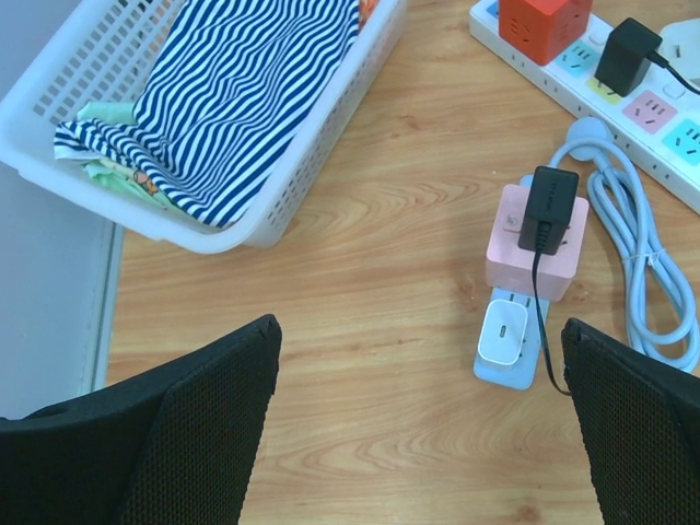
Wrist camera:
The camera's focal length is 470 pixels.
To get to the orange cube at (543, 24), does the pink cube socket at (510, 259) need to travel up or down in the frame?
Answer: up
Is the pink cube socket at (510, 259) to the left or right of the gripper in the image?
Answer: right
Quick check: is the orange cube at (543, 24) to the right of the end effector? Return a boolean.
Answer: true
